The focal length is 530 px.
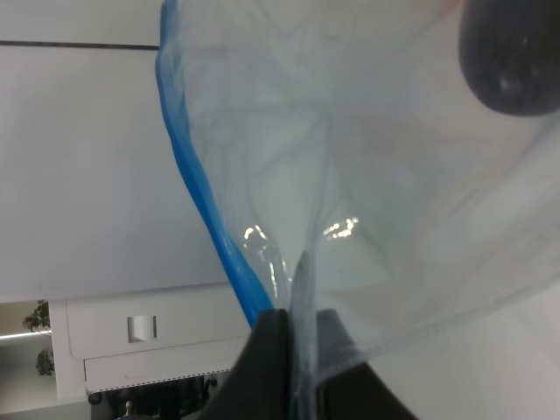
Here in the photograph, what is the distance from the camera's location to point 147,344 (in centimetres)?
154.9

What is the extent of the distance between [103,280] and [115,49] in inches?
15.43

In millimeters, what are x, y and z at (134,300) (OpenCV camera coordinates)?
(-391, 237, 1441)

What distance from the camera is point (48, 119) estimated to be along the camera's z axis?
712 mm

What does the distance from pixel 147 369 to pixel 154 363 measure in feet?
0.08

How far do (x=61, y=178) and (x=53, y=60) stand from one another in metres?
0.17

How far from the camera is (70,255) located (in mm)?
844

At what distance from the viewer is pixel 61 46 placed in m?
0.66

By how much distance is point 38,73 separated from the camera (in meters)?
0.67

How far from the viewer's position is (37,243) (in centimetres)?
81.4

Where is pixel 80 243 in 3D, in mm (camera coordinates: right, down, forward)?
(-312, 48, 836)

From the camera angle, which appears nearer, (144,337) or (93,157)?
(93,157)

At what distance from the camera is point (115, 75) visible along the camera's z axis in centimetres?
70.2

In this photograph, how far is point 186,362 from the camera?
1572 millimetres

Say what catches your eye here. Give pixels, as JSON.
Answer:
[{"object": "blue zipper strip", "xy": [198, 202]}]

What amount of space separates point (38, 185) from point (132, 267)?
20.7 cm

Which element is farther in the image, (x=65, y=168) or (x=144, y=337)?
(x=144, y=337)
